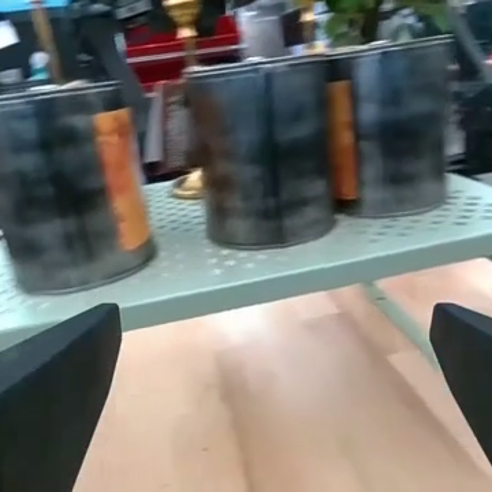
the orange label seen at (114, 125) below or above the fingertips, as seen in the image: above
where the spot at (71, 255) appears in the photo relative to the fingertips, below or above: above
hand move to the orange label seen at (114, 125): left: 0.068 meters; up: 0.040 meters; forward: 0.113 meters
